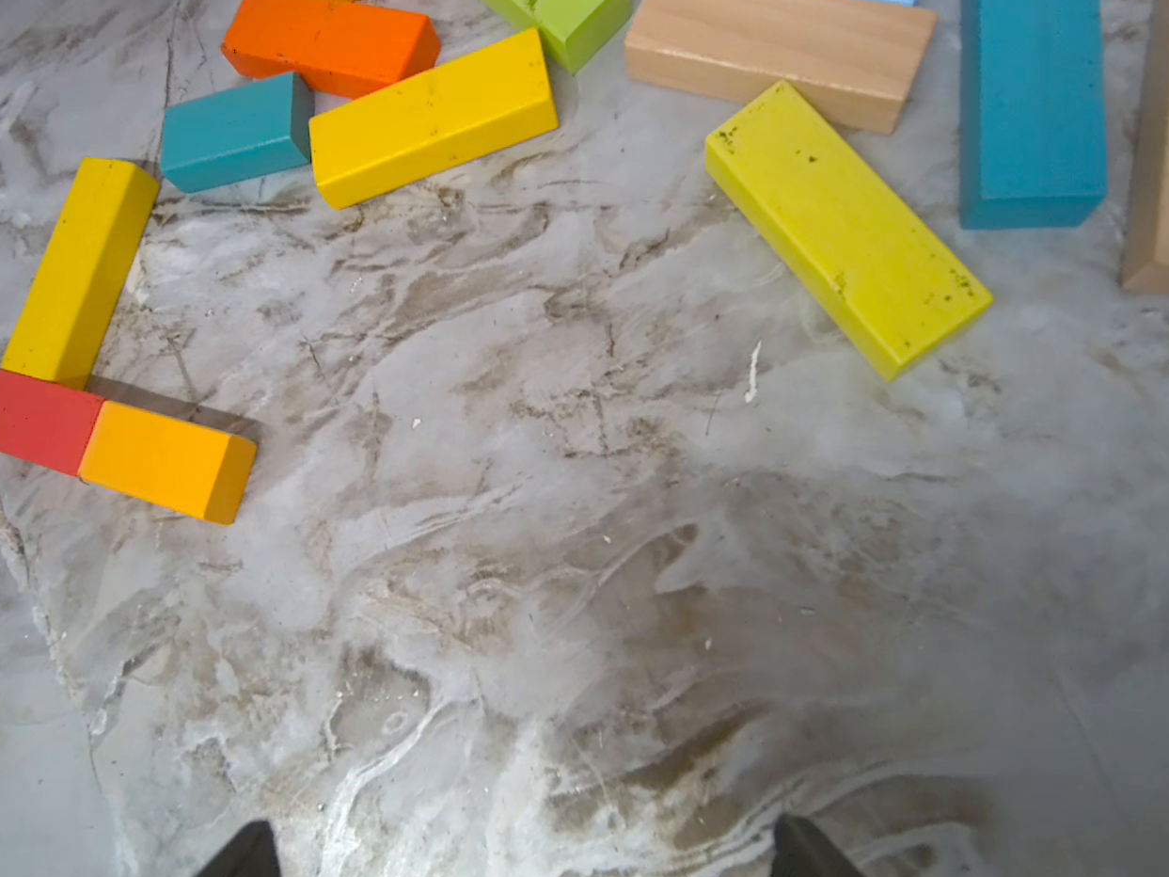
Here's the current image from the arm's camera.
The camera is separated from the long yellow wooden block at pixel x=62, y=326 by 25cm.
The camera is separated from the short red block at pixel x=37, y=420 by 24cm.
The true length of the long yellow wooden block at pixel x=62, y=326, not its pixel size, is 9cm.
